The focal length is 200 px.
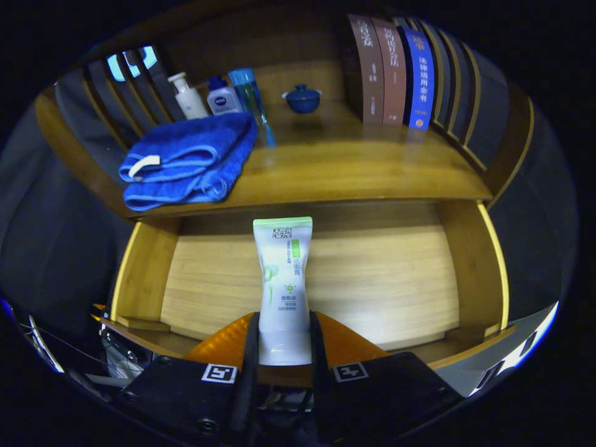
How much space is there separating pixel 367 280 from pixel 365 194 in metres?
0.136

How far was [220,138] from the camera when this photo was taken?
20.4 cm

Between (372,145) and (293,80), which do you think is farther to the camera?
(293,80)

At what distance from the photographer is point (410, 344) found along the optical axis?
19.2 cm

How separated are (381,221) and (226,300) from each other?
272 millimetres

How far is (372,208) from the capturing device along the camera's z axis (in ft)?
1.044

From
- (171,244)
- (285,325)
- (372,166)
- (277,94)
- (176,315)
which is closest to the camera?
(285,325)

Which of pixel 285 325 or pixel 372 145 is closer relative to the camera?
pixel 285 325

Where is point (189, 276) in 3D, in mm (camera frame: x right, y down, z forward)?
(-178, 99, 289)

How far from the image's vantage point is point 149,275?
25.0cm

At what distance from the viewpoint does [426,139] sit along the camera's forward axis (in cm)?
25.4

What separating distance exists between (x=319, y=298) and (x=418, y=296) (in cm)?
14.0

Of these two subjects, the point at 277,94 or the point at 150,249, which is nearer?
the point at 150,249

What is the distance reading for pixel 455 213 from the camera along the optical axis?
0.772 feet

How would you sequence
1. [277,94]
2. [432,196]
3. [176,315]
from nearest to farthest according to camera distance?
[432,196]
[176,315]
[277,94]

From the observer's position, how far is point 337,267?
0.894 ft

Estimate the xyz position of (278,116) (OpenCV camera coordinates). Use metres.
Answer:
(-0.035, -0.244, 0.350)

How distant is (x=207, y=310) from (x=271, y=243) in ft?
0.662

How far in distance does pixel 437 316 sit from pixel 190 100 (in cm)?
56.9

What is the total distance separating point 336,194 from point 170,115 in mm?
406

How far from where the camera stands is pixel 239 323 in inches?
4.59

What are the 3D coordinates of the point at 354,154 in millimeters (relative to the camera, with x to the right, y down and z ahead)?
(74, -102, 243)

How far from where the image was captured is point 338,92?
364 millimetres
